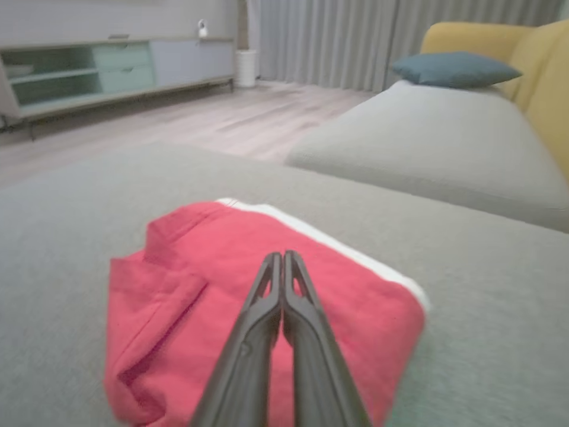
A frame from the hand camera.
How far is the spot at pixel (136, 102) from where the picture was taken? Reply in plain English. The camera is separated from the spot at pixel (136, 102) by 2.63 m.
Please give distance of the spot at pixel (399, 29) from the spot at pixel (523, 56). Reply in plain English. The actual distance between the spot at pixel (399, 29) and the spot at pixel (523, 56) is close to 1.98 m.
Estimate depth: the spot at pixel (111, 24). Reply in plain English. Looking through the camera, the spot at pixel (111, 24) is about 2.20 m away.
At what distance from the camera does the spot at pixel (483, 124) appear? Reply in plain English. In this image, the depth of the spot at pixel (483, 124) is roughly 0.78 m.
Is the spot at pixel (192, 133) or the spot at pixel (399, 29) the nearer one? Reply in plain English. The spot at pixel (192, 133) and the spot at pixel (399, 29) differ in depth, and the closer of them is the spot at pixel (192, 133).
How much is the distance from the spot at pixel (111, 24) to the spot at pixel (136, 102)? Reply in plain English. Taking depth into account, the spot at pixel (111, 24) and the spot at pixel (136, 102) are 0.61 m apart.
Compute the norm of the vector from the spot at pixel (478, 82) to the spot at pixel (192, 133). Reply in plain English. Going straight from the spot at pixel (478, 82) to the spot at pixel (192, 133) covers 1.56 m.
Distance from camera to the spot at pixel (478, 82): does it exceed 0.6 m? Yes
